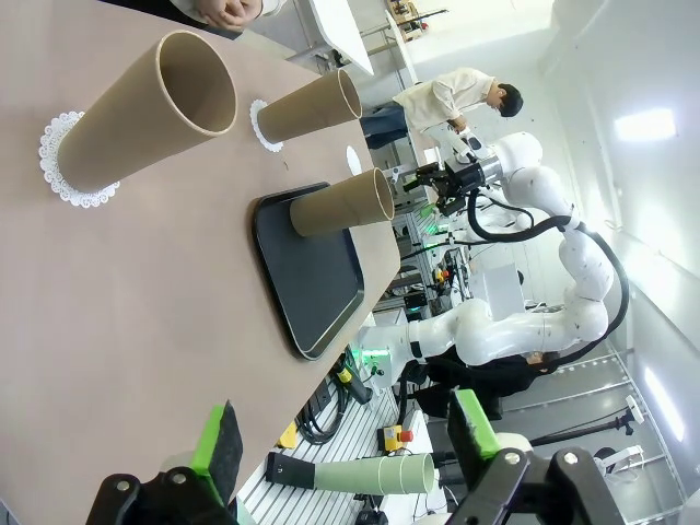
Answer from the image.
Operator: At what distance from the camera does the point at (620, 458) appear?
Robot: The point at (620, 458) sits about 120.7 cm away.
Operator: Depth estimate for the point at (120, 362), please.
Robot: Close to 30.1 cm.
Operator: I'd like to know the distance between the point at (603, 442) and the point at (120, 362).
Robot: That's roughly 366.9 cm.
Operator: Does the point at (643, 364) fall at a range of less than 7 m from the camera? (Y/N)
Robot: Y
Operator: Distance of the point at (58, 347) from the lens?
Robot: The depth is 24.5 cm.
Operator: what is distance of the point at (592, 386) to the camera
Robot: It's about 341.9 cm away.
